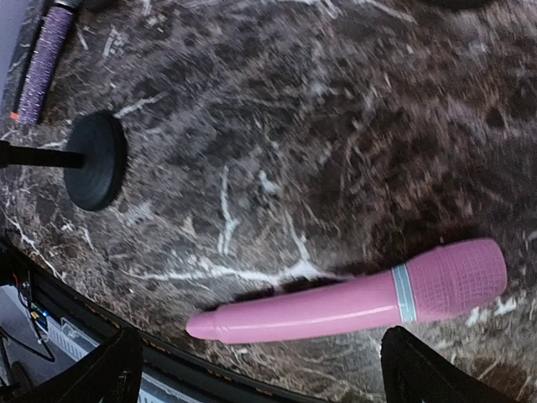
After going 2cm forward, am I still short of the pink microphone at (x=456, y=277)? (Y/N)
Y
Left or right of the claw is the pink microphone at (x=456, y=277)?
From what I can see, right.
